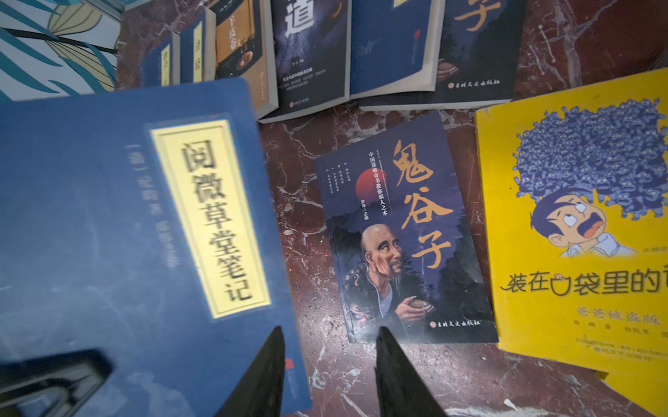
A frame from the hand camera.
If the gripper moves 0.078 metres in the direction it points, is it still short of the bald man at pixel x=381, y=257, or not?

Yep.

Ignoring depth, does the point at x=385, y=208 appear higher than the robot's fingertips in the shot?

Yep.

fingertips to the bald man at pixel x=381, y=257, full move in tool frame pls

Right: 0.057 metres, down: 0.077 metres, forward: 0.147 metres.

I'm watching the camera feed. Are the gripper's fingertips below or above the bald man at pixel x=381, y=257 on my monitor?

Below.

